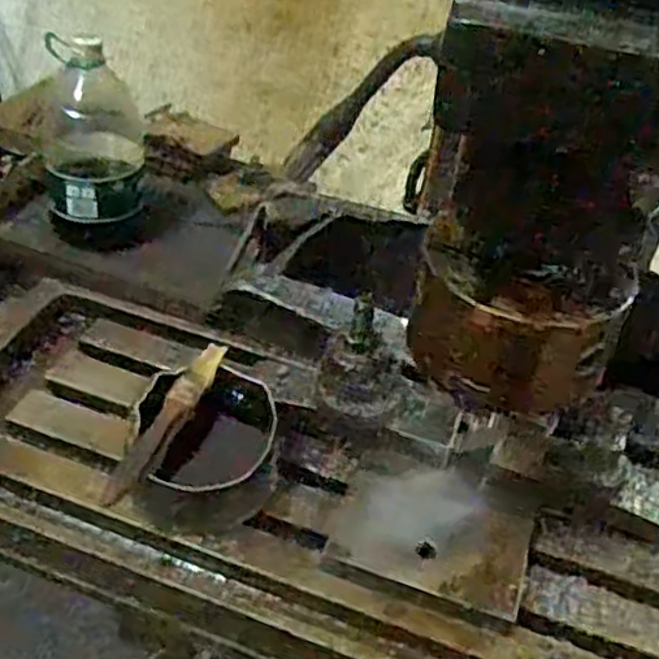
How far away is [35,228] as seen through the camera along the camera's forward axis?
169.0 centimetres

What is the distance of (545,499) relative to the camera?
588 millimetres

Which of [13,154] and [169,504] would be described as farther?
[13,154]

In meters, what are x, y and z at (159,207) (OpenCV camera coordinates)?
(-0.330, -0.236, 1.560)

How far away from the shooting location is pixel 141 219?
5.079 feet

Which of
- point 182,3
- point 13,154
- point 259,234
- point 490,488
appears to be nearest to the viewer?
point 490,488

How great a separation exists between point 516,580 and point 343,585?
11.3 centimetres

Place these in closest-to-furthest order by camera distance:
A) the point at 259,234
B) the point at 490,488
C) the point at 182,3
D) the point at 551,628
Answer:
the point at 551,628 → the point at 490,488 → the point at 259,234 → the point at 182,3

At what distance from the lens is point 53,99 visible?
62.89 inches

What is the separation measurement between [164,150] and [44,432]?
1.051 metres

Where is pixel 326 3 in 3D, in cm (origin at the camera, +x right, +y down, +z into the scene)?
(-0.6, -68.6, 169.9)

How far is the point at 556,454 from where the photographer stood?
0.592m

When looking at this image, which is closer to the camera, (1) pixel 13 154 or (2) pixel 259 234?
(2) pixel 259 234

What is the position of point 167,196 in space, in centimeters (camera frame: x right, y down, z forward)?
(-31.6, -25.7, 156.5)

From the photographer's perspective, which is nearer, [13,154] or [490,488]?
[490,488]

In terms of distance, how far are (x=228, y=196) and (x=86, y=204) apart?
0.950 feet

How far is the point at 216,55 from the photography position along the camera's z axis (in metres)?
1.849

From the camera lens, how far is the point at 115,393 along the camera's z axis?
0.688 m

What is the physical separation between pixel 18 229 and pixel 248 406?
1229 millimetres

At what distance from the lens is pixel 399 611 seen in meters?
0.520

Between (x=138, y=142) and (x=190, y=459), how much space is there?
1020 mm

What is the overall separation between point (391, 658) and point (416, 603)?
0.120 ft

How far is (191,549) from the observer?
1.808 feet
